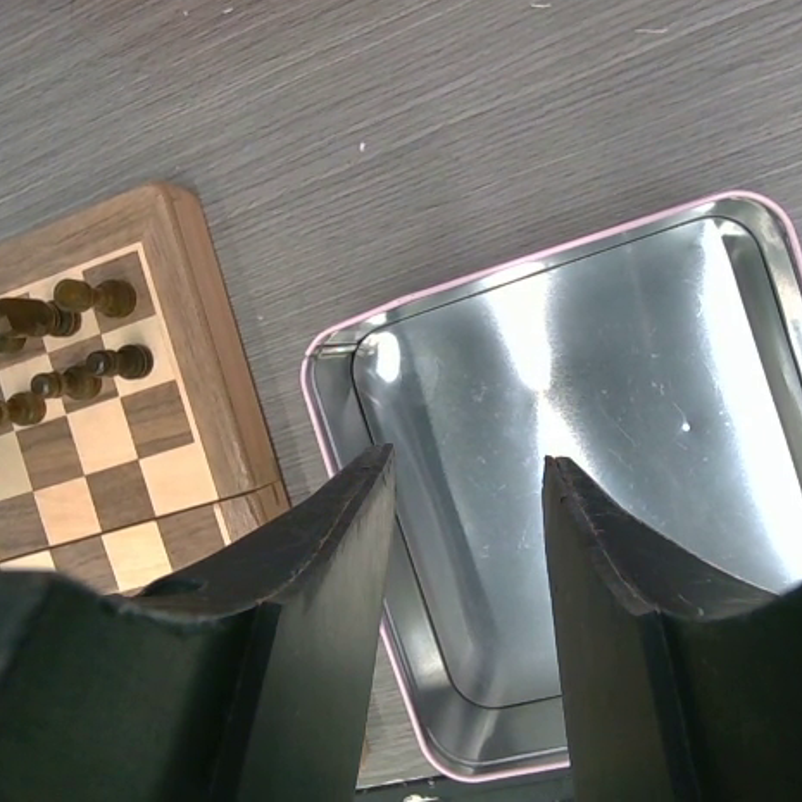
(1) Robot, how far are your fingertips from the silver tray at (x=651, y=349)?
Solution: 0.155 metres
(2) To get my fingers lined up with the dark brown chessmen at (x=114, y=297), which way and how far do I move sideways?
Solution: left: 0.158 metres
(3) The small dark brown wooden pawn at (x=75, y=383) sideways from the fingers: how far?
Solution: left: 0.180 metres
(4) What is the depth gap between the gripper fingertips and the small dark brown wooden pawn at (x=75, y=383), along the approach direction only?
Solution: 0.112 metres
